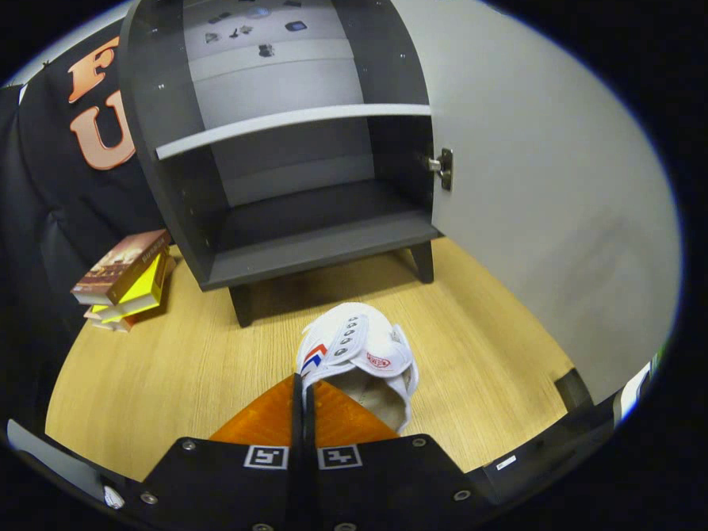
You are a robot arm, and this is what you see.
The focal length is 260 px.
<question>How far is the surface at [420, 411] to the dark grey shoe cabinet located at [298, 238] in centimeters? Return JSON.</question>
<answer>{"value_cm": 34.3}</answer>
<question>Need to know if the dark grey shoe cabinet located at [298, 238] is further from the camera than the metal hinge located at [442, 166]. Return JSON.</question>
<answer>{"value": true}</answer>
<question>Let me know the depth of the pale shelf located at [290, 119]. [centimeters] Return JSON.</question>
<answer>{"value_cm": 22.0}</answer>
